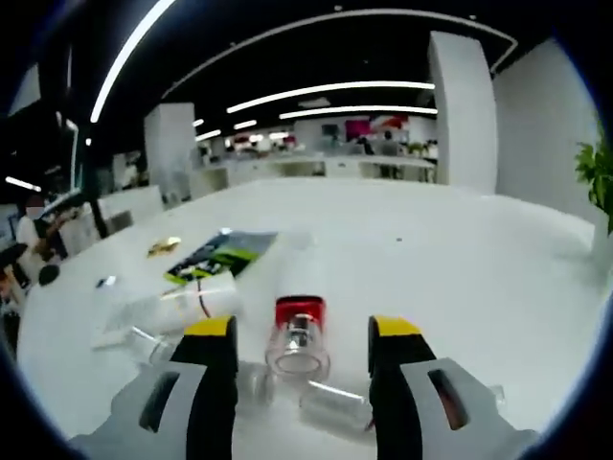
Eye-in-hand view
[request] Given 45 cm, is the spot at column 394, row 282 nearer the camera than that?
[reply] yes
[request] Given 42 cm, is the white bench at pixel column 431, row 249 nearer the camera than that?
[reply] yes
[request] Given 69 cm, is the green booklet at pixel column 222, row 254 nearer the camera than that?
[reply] yes
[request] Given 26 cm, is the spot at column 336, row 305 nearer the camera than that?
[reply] yes
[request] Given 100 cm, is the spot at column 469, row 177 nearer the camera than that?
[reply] no
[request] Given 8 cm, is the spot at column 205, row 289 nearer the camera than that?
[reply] no
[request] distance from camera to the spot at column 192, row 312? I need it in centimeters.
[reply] 15.0 cm, roughly.
